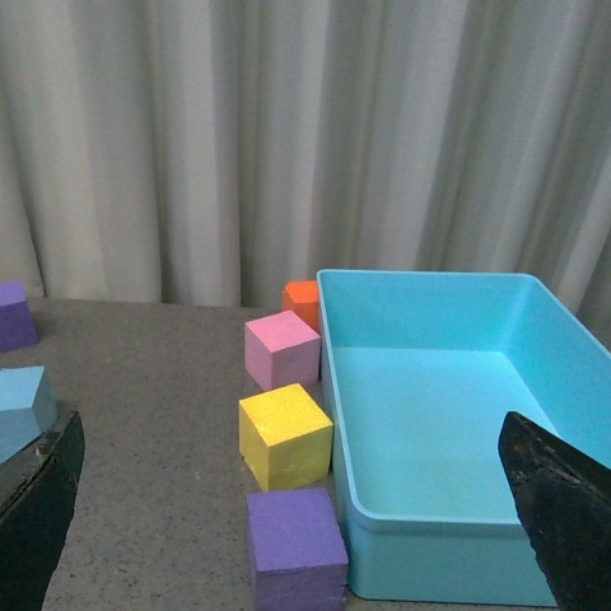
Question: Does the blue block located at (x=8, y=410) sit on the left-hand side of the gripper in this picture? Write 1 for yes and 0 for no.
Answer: 1

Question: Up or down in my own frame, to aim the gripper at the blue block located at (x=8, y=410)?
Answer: down

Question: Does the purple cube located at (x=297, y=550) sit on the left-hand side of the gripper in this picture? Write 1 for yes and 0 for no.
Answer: 0

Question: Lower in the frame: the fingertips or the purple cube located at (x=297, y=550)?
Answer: the purple cube located at (x=297, y=550)

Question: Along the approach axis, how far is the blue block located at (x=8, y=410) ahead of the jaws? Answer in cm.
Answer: 24.8 centimeters

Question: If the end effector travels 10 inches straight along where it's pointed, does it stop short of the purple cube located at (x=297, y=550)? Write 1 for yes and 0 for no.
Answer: 0

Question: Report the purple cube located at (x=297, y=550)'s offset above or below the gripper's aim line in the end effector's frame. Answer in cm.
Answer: 22.1 centimeters down

